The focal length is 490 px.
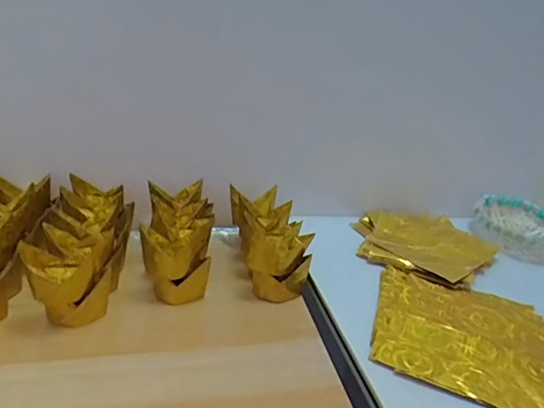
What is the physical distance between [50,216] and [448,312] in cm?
37.1

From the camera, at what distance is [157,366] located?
36.8 cm

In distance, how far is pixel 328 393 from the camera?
1.208 feet

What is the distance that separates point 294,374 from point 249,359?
0.037 meters

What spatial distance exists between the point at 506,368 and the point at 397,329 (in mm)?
90

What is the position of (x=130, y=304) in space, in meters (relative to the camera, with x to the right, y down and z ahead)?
(-0.129, 0.092, 0.456)

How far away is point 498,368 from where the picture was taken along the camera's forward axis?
0.389 meters

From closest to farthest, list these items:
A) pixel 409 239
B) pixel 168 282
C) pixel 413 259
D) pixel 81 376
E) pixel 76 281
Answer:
1. pixel 81 376
2. pixel 76 281
3. pixel 168 282
4. pixel 413 259
5. pixel 409 239

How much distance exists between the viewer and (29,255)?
0.393 meters

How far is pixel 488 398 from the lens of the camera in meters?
0.365

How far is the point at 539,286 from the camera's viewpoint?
1.770 feet

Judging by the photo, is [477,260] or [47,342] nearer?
[47,342]

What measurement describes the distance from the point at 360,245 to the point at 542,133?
0.805 feet

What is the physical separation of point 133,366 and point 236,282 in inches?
5.87

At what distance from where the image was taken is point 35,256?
1.303ft

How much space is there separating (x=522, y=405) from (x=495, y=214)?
0.351 meters

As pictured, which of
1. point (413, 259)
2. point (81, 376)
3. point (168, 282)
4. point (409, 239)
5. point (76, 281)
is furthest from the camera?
point (409, 239)

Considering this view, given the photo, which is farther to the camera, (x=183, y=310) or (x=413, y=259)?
(x=413, y=259)

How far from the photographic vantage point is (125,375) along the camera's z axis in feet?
1.173

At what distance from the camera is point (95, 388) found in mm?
345

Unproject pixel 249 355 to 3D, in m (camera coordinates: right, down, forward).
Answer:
(-0.018, 0.121, 0.397)

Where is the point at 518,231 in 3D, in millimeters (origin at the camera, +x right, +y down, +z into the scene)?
(340, 38, 667)
